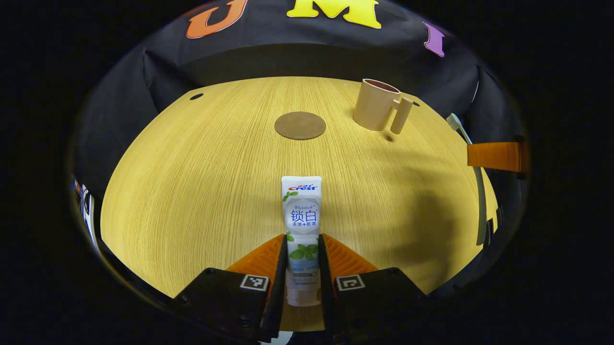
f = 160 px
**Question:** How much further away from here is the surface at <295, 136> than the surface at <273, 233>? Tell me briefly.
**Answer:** 0.084 m more distance.

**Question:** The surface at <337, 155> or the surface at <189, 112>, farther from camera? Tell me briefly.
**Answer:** I'd go with the surface at <189, 112>.

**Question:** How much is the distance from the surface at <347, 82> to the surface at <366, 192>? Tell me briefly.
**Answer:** They're about 0.520 m apart.

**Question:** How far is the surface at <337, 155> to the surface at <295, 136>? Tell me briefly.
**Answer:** Roughly 0.075 m.

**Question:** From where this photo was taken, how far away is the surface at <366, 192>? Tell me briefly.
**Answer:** Roughly 0.180 m from the viewpoint.

